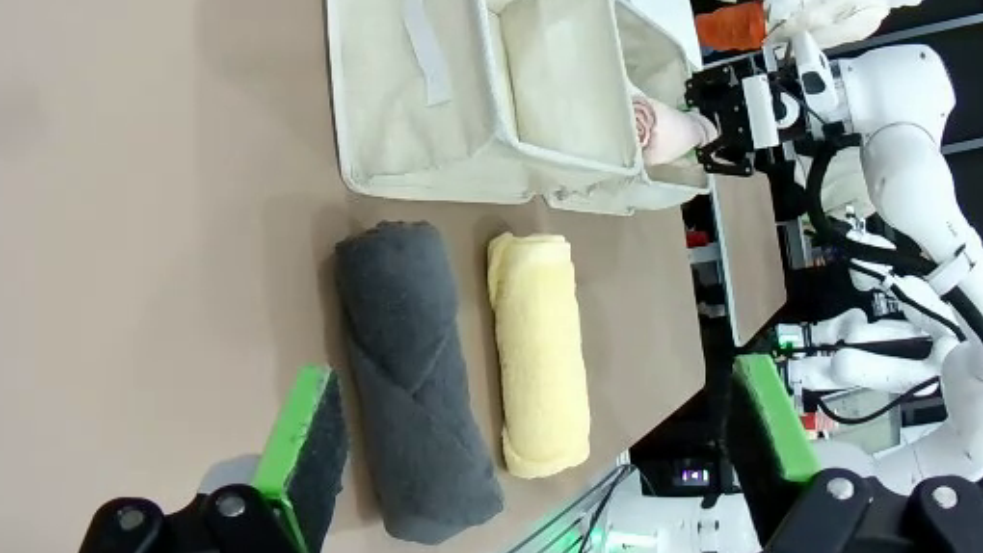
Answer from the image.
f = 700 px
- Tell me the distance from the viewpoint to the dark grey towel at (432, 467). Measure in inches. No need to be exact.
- The dark grey towel at (432, 467) sits 16in from the camera.
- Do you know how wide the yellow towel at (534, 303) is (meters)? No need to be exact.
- To grasp the yellow towel at (534, 303), the gripper must open about 0.07m.
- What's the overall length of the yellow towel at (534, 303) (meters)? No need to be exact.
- A ruler laid along the yellow towel at (534, 303) would read about 0.21m.
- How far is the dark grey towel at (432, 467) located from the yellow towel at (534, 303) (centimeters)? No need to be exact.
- Straight-line distance, the dark grey towel at (432, 467) to the yellow towel at (534, 303): 21cm.
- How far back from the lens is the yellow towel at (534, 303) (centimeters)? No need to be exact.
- From where the picture was taken, the yellow towel at (534, 303) is about 59cm away.
